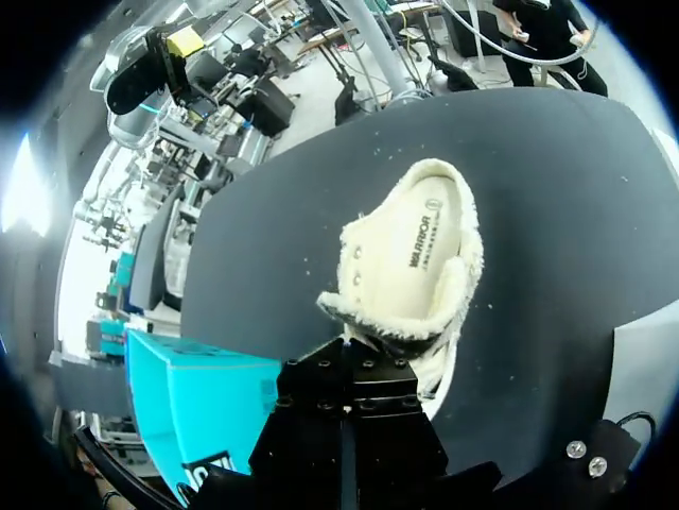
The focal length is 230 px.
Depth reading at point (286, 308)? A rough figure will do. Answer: 29 centimetres.
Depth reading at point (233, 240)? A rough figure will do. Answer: 41 centimetres.
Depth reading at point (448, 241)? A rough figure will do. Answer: 18 centimetres.
